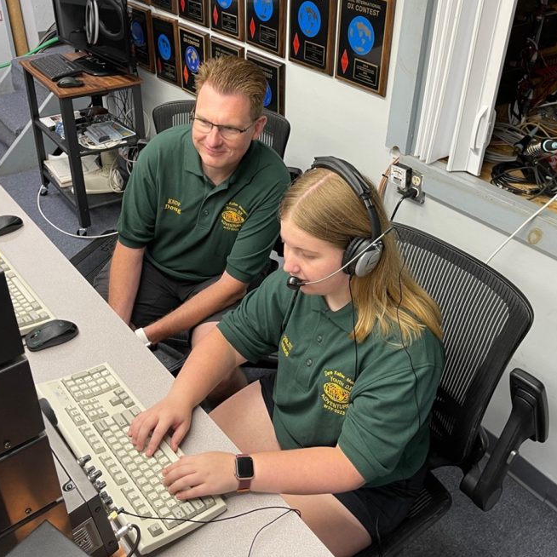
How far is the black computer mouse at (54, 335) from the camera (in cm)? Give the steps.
Edge pixels: (24, 341), (77, 326)
Actual size ≈ 11.4 cm
Apparent size = √((77 - 24)² + (341 - 326)²) = 55 px
Focal length ≈ 620 px
Distance = focal length × actual size / apparent size = 620 × 11.4 / 55 = 128.5 cm
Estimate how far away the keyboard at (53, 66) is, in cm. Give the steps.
Edge pixels: (31, 61), (83, 71)
Actual size ≈ 25.5 cm
Apparent size = √((83 - 31)² + (71 - 61)²) = 53 px
Distance = focal length × actual size / apparent size = 620 × 25.5 / 53 = 298.3 cm
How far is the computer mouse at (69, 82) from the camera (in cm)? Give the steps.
Edge pixels: (57, 83), (83, 81)
Actual size ≈ 11.6 cm
Apparent size = √((83 - 57)² + (83 - 81)²) = 26 px
Distance = focal length × actual size / apparent size = 620 × 11.6 / 26 = 276.6 cm
